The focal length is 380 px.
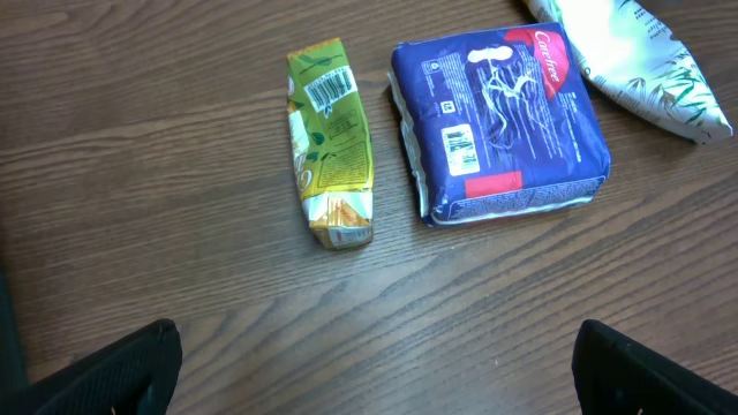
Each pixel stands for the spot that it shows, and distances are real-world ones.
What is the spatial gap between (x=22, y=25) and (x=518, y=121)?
40.8cm

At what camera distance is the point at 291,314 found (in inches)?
10.16

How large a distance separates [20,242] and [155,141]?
114 mm

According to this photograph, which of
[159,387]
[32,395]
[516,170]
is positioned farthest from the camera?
[516,170]

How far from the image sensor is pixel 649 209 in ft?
0.965

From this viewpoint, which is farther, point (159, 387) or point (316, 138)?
point (316, 138)

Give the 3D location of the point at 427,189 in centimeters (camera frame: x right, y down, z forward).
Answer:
(3.9, -1.3, 25.5)

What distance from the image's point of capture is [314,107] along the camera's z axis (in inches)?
10.02

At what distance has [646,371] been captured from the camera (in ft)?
0.216

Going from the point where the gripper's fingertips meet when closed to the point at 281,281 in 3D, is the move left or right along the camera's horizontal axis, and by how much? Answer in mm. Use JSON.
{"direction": "left", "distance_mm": 61}

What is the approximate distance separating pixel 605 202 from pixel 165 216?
1.106 feet

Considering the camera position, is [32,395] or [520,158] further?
[520,158]

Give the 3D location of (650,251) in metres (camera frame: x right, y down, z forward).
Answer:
(0.215, 0.034, 0.284)

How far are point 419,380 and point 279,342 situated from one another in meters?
0.097

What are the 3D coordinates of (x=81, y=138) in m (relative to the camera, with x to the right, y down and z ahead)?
(-0.224, -0.054, 0.287)

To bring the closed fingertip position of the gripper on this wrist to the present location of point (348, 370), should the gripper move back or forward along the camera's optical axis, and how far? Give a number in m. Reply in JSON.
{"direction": "forward", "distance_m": 0.155}

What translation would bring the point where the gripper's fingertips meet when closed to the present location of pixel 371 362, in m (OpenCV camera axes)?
(0.002, 0.070, 0.157)

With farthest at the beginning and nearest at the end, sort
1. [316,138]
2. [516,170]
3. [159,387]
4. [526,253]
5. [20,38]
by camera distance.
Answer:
[20,38]
[526,253]
[316,138]
[516,170]
[159,387]

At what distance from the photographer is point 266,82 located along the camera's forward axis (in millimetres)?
310

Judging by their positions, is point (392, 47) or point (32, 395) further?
point (392, 47)

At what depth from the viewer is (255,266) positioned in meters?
0.266

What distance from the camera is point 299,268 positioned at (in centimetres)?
26.7

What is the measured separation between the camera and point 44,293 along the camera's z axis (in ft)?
0.832

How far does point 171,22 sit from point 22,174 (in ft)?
0.552

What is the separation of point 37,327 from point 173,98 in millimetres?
188

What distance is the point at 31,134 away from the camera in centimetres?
28.6

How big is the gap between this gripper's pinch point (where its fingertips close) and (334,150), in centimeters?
16.6
